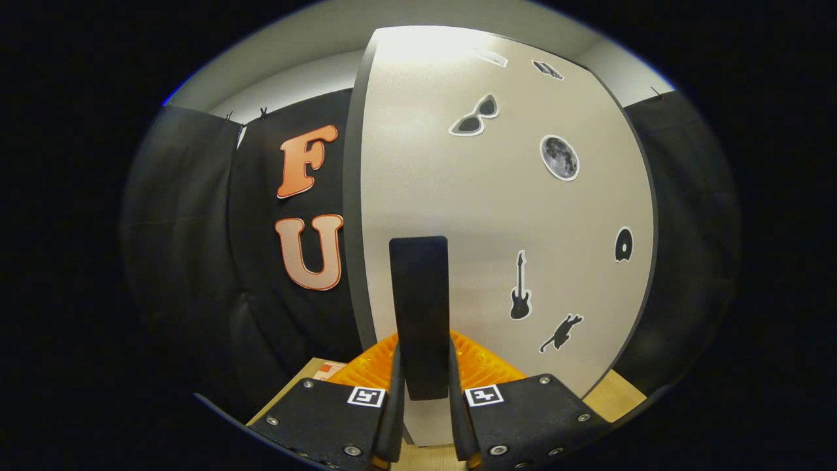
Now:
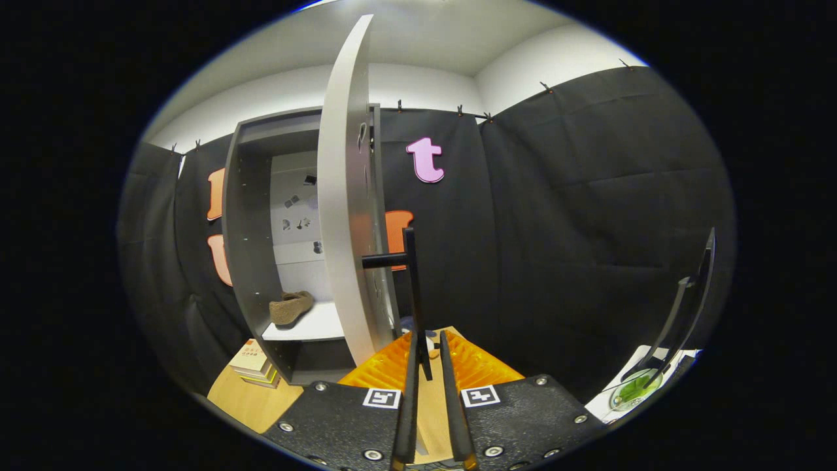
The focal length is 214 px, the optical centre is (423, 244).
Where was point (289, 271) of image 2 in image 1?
hidden
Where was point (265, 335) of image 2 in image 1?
hidden
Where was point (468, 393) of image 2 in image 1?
on the gripper
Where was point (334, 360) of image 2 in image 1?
hidden
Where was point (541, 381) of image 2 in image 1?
on the gripper
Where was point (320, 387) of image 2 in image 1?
on the gripper
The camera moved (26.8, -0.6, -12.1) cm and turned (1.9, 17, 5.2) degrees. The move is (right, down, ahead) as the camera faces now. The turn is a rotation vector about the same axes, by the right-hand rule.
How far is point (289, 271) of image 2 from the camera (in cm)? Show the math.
Match in image 1: hidden, so can't triangulate
Depth: about 62.1 cm
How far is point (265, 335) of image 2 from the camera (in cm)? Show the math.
Match in image 1: hidden, so can't triangulate
Depth: about 36.2 cm
